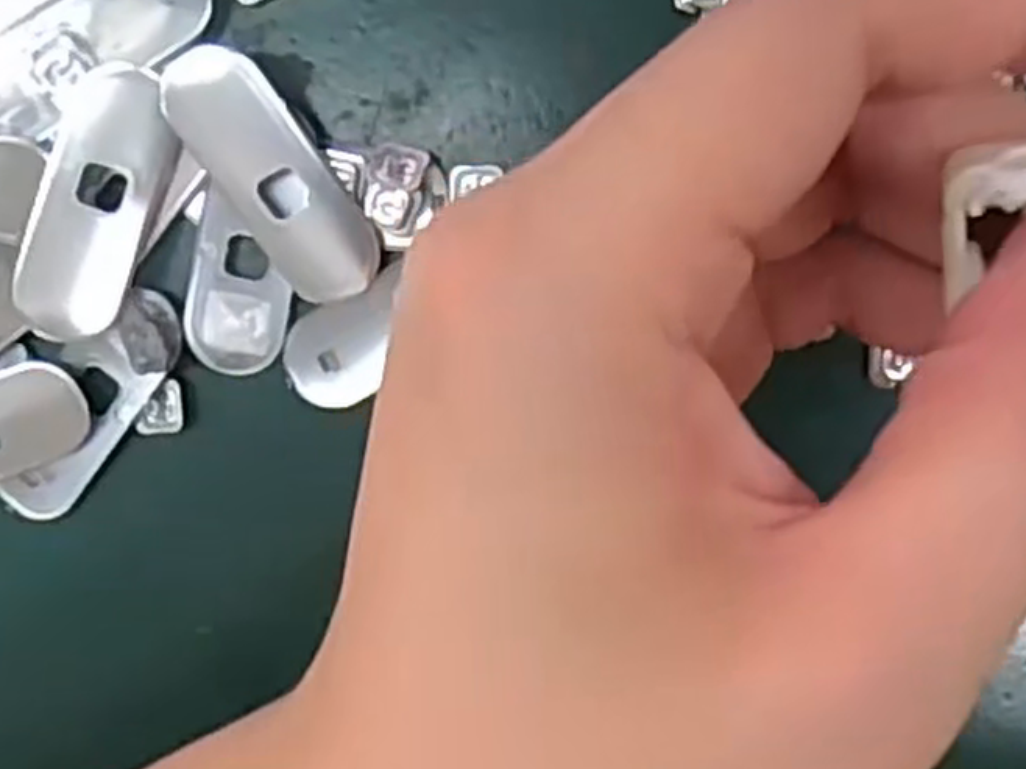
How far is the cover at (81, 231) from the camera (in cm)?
19.6
